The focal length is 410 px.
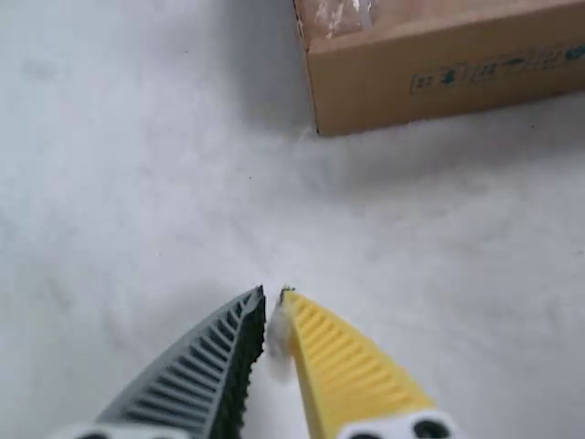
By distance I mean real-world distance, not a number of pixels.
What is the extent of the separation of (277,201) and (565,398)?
0.136 meters

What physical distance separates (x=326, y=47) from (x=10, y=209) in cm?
17.5

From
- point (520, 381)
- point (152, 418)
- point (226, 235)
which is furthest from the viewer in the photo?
point (226, 235)

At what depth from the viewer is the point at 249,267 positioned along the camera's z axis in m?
0.182

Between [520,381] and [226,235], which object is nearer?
[520,381]

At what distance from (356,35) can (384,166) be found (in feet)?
0.212

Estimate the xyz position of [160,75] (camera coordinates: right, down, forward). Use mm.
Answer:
(-72, -78, 223)

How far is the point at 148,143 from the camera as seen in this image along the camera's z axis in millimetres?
210

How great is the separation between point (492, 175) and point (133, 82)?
18.7cm

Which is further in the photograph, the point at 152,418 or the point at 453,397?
the point at 453,397

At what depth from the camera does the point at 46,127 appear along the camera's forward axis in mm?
222

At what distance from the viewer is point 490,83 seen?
0.172 m

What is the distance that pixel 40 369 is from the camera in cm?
17.9

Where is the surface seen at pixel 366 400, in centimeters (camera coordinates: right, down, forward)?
(1.5, 3.7, 8.6)

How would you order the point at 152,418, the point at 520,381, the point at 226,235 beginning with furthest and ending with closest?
the point at 226,235, the point at 520,381, the point at 152,418

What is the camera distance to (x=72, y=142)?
216 millimetres

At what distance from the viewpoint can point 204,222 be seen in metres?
0.191

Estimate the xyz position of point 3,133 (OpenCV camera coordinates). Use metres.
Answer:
(-0.158, -0.047, 0.225)

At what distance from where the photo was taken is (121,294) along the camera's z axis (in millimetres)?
185

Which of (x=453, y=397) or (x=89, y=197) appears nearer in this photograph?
(x=453, y=397)

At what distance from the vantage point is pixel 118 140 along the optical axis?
0.213 meters

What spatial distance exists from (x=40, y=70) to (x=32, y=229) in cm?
9.8
